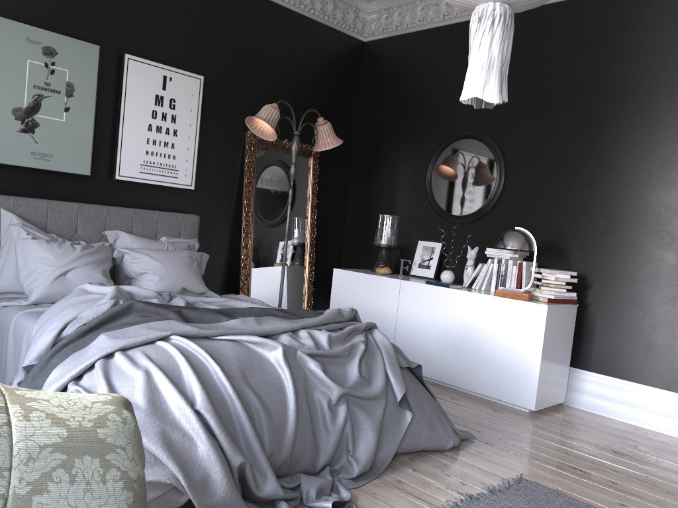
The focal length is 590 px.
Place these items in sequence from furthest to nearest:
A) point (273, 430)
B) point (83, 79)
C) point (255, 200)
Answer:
point (255, 200), point (83, 79), point (273, 430)

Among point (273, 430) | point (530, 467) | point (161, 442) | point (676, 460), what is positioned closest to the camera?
point (161, 442)

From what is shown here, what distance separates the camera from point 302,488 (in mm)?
2754

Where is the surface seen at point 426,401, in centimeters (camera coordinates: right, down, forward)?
(54, 84, 363)

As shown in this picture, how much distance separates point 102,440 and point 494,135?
17.3 ft

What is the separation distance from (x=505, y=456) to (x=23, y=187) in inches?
158

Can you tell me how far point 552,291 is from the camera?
4.82 m

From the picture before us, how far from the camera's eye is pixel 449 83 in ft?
19.8

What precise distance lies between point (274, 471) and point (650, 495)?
214 centimetres

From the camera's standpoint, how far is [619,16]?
16.0 ft

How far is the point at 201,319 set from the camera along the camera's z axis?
129 inches

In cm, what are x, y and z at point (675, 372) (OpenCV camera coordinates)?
(257, 82, 450)

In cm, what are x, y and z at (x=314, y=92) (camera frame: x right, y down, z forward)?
(-27, -191, 646)

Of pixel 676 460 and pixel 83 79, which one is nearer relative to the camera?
pixel 676 460

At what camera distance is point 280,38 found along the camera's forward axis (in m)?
6.06

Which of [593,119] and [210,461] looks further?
[593,119]

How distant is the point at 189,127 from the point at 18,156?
148 cm

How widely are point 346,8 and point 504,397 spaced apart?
4533 millimetres

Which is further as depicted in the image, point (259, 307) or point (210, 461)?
point (259, 307)

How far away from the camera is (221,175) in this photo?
18.9ft

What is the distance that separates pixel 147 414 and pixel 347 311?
1.81 metres

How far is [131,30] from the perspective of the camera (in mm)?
4973

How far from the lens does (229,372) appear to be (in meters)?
2.80
